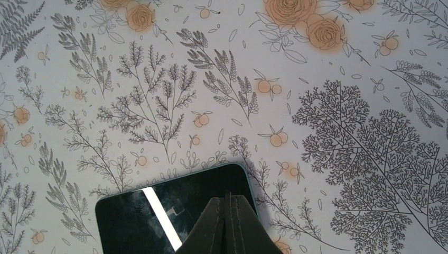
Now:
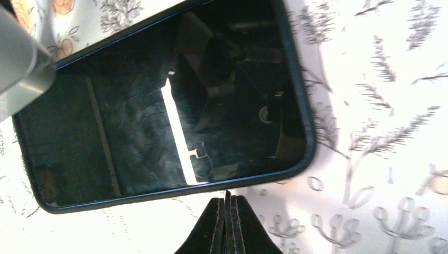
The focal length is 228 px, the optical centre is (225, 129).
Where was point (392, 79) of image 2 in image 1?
[167, 109]
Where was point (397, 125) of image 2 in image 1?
[174, 125]
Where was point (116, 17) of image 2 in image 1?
[53, 117]
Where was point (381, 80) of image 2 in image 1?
[163, 111]
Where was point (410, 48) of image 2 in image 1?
[168, 97]
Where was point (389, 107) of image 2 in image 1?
[169, 119]
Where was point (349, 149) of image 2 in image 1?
[162, 140]
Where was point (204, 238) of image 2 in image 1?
on the gripper
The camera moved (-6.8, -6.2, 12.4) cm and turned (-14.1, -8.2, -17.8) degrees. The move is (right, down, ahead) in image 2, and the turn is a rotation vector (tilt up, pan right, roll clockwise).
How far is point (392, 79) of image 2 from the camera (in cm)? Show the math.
In image 1: (167, 109)
Lens distortion: small
Without the rotation = (167, 109) rotated by (14.1, 8.2, 17.8) degrees = (216, 39)
Parallax in x = 216 − 392 = -176 px
Pixels from centre = 216 − 225 = -9 px
Depth = (focal length × move right − pixels from centre × move ahead) ÷ parallax = (228 × (-6.8) − (-9) × 12.4) ÷ (-176) = (-1550.4 − (-111.6)) ÷ (-176) = -1438.8 ÷ (-176) = 8.2 cm
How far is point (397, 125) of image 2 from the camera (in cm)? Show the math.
In image 1: (174, 125)
Lens distortion: small
Without the rotation = (174, 125) rotated by (14.1, 8.2, 17.8) degrees = (218, 58)
Parallax in x = 218 − 397 = -179 px
Pixels from centre = 218 − 225 = -7 px
Depth = (focal length × move right − pixels from centre × move ahead) ÷ parallax = (228 × (-6.8) − (-7) × 12.4) ÷ (-179) = (-1550.4 − (-86.8)) ÷ (-179) = -1463.6 ÷ (-179) = 8.2 cm
